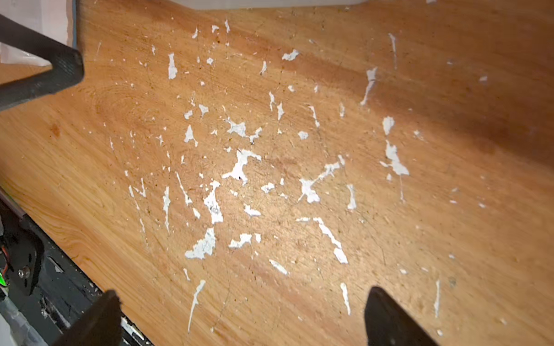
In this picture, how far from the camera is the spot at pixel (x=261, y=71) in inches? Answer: about 8.3 inches
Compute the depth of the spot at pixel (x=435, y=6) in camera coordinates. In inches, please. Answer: about 6.6 inches
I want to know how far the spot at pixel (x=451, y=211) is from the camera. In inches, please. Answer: about 7.2 inches
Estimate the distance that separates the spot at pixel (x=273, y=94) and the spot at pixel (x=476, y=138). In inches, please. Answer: about 4.6 inches
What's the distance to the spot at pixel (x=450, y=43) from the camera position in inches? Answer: about 6.6 inches
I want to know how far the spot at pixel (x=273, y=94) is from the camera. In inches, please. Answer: about 8.3 inches
